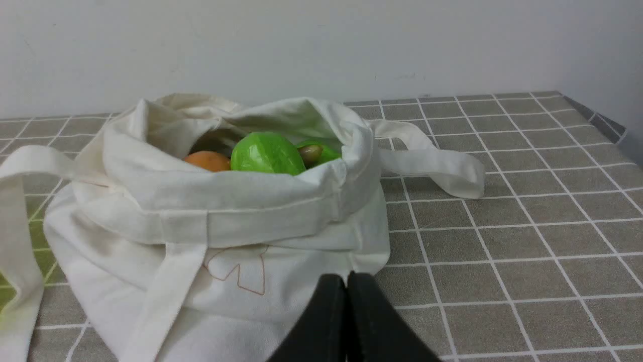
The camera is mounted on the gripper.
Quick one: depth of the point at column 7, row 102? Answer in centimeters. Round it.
About 53 centimeters.

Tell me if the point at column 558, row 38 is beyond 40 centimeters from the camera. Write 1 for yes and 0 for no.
1

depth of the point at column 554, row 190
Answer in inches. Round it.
About 15 inches.

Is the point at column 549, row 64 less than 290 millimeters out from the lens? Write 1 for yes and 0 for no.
0

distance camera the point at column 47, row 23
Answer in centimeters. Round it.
About 47 centimeters.

